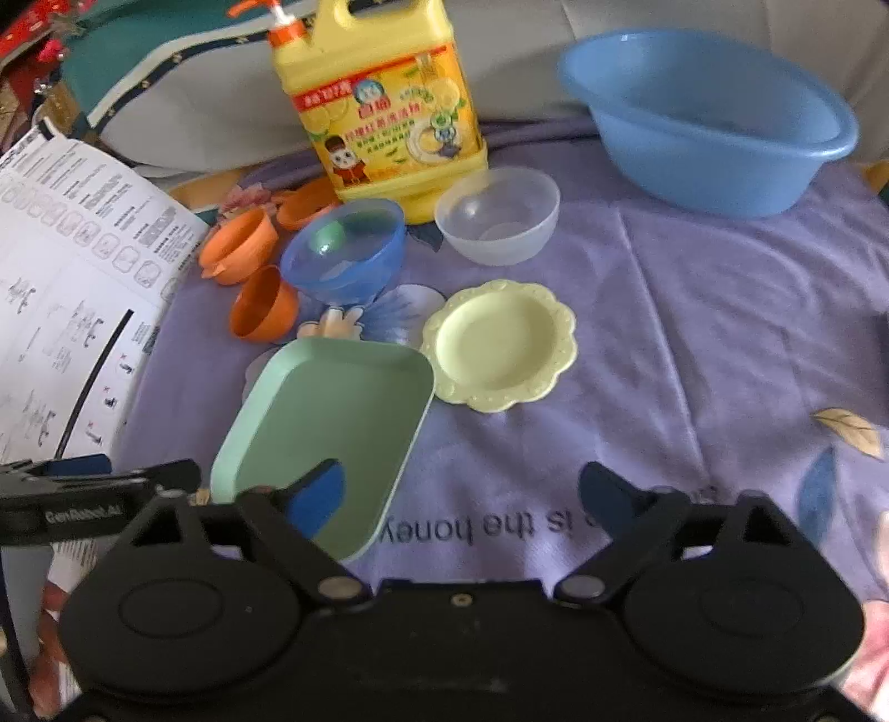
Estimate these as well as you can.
**need width of the pale yellow scalloped plate at pixel column 498, row 347
Report lengths in inches. No need to be exact. Tell me briefly.**
Around 4 inches, I'd say.

**how far away is the blue bowl at pixel column 338, row 244 from the orange bowl at pixel column 260, row 296
Report lengths in inches. No need to be exact. Tell me briefly.**
roughly 3 inches

**Estimate the real-world distance between the yellow detergent bottle at pixel column 378, row 91 and the pale yellow scalloped plate at pixel column 498, row 347. Report lengths in inches. No need to be exact. Tell me briefly.**
Looks like 9 inches.

